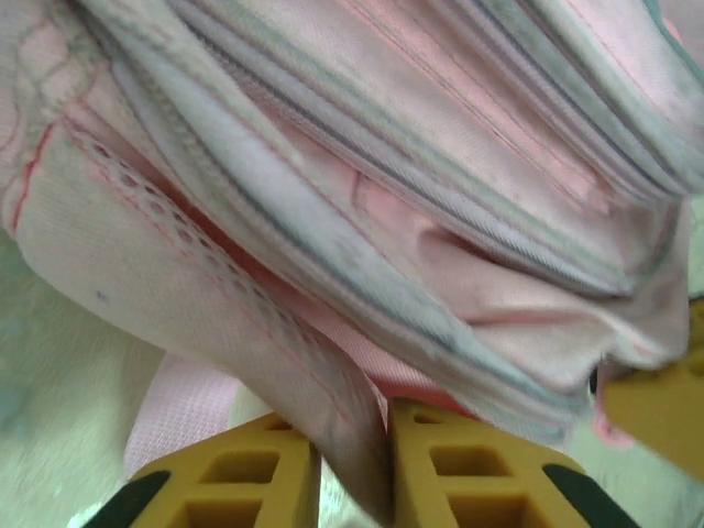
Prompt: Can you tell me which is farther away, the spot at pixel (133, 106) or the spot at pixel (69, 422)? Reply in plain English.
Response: It's the spot at pixel (69, 422).

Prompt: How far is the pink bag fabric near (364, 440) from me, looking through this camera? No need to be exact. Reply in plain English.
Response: 75 millimeters from the camera.

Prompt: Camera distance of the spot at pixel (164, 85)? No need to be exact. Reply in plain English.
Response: Estimated at 75 millimeters.

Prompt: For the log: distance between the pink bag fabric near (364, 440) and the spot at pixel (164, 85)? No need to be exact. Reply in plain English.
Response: Estimated: 72 millimeters.

